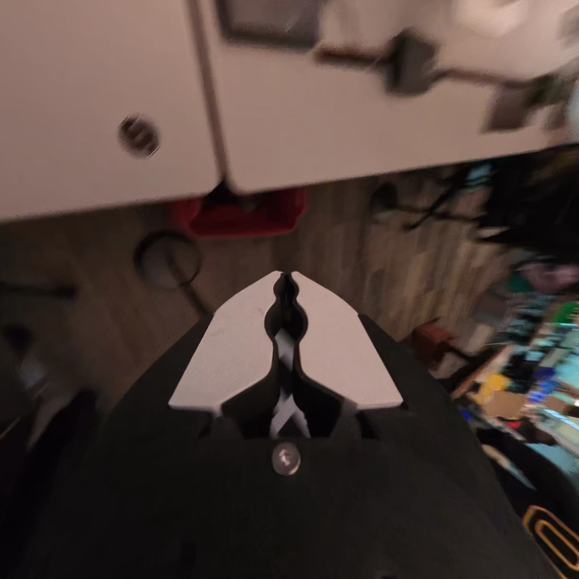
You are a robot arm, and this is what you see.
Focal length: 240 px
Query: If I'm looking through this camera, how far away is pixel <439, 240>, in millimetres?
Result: 2092 mm
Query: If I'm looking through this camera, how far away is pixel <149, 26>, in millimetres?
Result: 223 mm
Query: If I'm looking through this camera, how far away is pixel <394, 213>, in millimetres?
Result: 1601 mm
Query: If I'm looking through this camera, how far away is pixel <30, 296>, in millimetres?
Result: 792 mm
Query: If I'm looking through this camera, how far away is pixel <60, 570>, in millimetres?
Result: 38 mm
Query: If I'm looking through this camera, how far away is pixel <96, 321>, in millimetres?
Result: 951 mm
